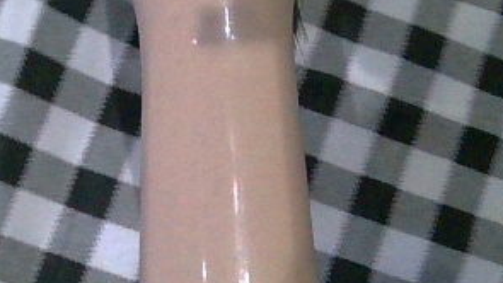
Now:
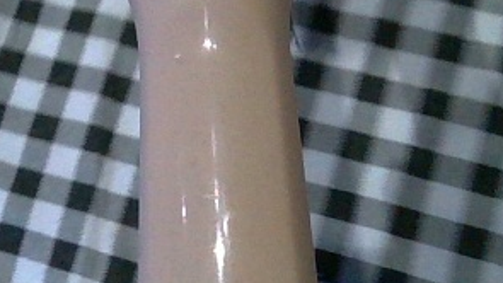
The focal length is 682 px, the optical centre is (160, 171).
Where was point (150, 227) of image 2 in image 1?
moved
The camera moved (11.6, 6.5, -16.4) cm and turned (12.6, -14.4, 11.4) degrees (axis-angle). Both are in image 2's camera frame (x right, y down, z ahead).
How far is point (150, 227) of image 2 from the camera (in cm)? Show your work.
Same point in image 1: it moved, so can't triangulate
Depth ≈ 9.0 cm
